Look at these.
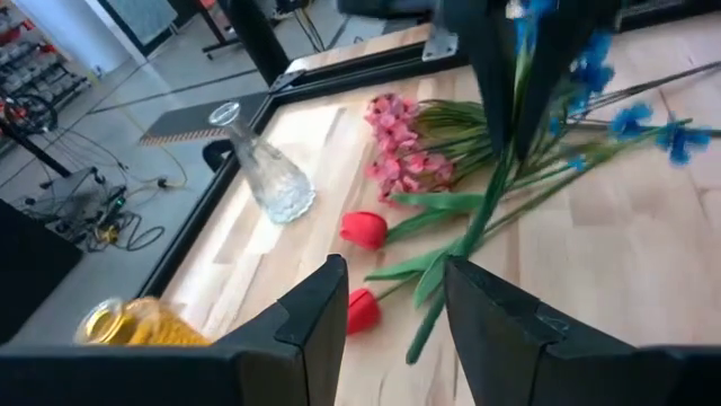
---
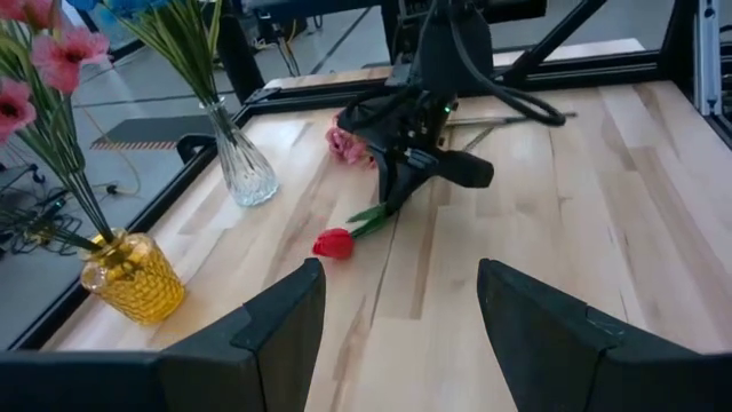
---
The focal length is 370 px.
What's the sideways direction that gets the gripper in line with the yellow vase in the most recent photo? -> Left
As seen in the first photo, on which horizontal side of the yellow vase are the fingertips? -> Right
